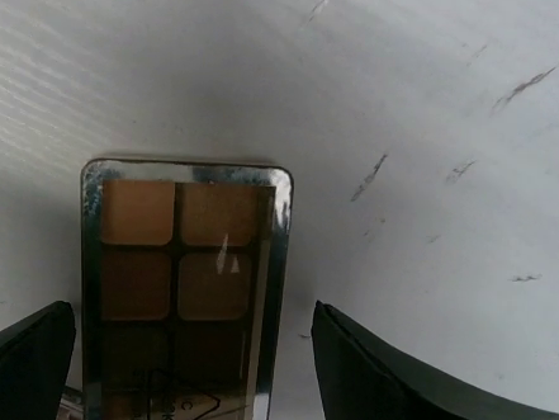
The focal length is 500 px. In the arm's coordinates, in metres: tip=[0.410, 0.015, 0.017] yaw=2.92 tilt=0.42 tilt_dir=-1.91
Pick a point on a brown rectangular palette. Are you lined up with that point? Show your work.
Brown rectangular palette: pixel (181, 275)
Going straight down, the gripper lands at: (192, 312)
Error right in the picture ≈ -0.003 m
Error up in the picture ≈ 0.020 m
Picture right, in the arm's axes = (cos(yaw), sin(yaw)) = (cos(2.92), sin(2.92)) = (-0.976, 0.220)
Picture up, in the arm's axes = (-sin(yaw), cos(yaw)) = (-0.220, -0.976)
Move = error right × picture right + error up × picture up = -0.003 × (-0.976, 0.220) + 0.020 × (-0.220, -0.976) = (-0.001, -0.020) m
Goal = tip + move = (0.410, 0.015) + (-0.001, -0.020) = (0.409, -0.005) m
Length of the move = √((-0.001)² + (-0.020)²) = 0.02002 m
Lined up (within 0.02 m)? 0.02002 ≥ 0.02, so no
